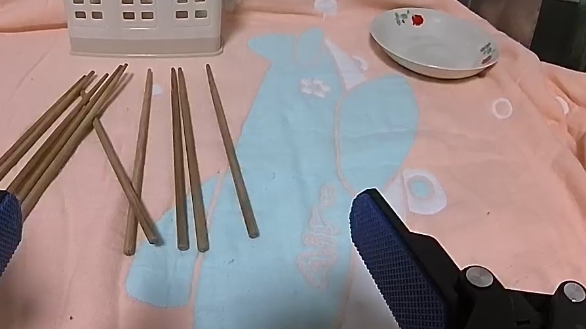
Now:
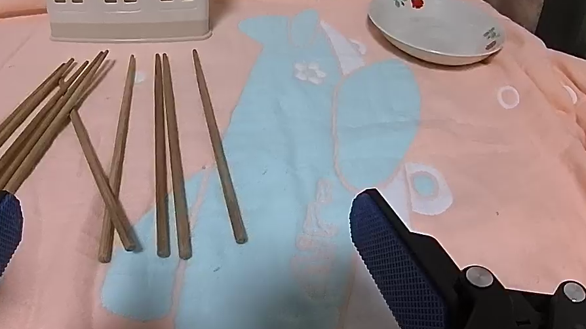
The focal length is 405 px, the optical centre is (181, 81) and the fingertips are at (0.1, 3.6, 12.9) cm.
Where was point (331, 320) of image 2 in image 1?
[334, 307]
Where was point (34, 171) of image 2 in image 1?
[59, 175]
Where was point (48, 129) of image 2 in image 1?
[72, 136]
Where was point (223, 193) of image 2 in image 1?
[236, 195]
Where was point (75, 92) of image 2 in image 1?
[96, 102]
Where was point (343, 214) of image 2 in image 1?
[344, 215]
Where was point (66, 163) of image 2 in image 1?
[90, 168]
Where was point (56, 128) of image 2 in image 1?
[79, 136]
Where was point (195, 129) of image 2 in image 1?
[209, 138]
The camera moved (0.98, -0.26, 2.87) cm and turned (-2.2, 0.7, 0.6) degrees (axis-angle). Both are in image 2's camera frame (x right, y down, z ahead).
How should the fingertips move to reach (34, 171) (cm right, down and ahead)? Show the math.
Match in image 1: (59, 175)
Lens distortion: too large to triangulate
Depth ≈ 29.0 cm
Right of the camera ≈ -11.3 cm
Down from the camera ≈ 6.9 cm
From the fingertips = (right, down, depth) − fingertips = (-11.3, 6.9, 29.0) − (0.1, 3.6, 12.9) = (-11.4, 3.3, 16.1) cm
If I closed now, would that point be between the fingertips? no
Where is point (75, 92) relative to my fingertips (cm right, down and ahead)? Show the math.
Match in image 1: (96, 102)
Lens distortion: too large to triangulate
Depth ≈ 35.7 cm
Right of the camera ≈ -9.7 cm
Down from the camera ≈ 1.0 cm
From the fingertips = (right, down, depth) − fingertips = (-9.7, 1.0, 35.7) − (0.1, 3.6, 12.9) = (-9.8, -2.6, 22.8) cm
If I closed now, would that point be between the fingertips? no
